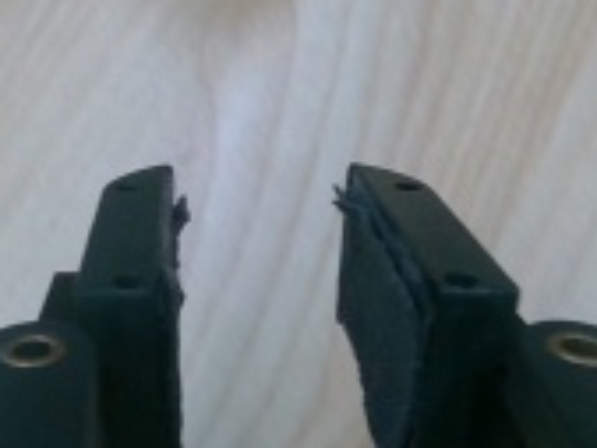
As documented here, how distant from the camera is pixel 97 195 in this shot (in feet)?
0.609

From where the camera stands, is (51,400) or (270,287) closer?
(51,400)

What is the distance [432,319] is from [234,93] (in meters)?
0.122

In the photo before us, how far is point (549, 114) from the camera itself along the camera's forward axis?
180 millimetres

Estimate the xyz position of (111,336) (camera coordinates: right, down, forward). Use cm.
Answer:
(-2.0, 1.2, 8.1)

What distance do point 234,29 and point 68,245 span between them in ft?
0.228

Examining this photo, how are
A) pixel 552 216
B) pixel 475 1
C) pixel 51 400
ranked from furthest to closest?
pixel 475 1 > pixel 552 216 > pixel 51 400

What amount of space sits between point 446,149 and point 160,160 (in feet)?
0.222

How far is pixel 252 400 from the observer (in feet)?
0.540

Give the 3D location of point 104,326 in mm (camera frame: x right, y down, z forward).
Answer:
(-21, 11, 80)

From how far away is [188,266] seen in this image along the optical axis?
0.580 ft

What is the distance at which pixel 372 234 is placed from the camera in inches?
3.97

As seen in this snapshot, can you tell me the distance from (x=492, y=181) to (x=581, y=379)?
10.5cm

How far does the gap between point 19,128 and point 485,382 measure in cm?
15.1

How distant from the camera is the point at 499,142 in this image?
17.9cm

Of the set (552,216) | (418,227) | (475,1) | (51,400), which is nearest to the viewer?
(51,400)

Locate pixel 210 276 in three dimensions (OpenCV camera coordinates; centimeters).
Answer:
(-2.1, 1.2, 17.5)

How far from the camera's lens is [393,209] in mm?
99

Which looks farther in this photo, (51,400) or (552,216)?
(552,216)

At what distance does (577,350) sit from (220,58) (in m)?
0.136

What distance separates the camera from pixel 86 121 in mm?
194

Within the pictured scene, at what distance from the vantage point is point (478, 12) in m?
0.191

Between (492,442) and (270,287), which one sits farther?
(270,287)
